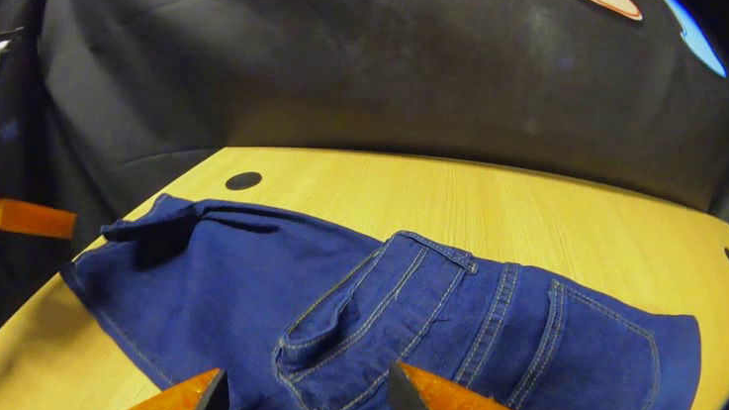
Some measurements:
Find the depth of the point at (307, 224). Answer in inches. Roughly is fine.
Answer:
Roughly 12 in.
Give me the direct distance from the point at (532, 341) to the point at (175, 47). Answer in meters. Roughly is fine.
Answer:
~0.68 m
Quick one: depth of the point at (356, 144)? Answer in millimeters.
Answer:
Maybe 538 mm.
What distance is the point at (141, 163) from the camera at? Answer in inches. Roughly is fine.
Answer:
Maybe 23 in.
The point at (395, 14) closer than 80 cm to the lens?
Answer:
Yes
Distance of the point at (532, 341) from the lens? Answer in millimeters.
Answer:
The camera is 168 mm from the point at (532, 341).
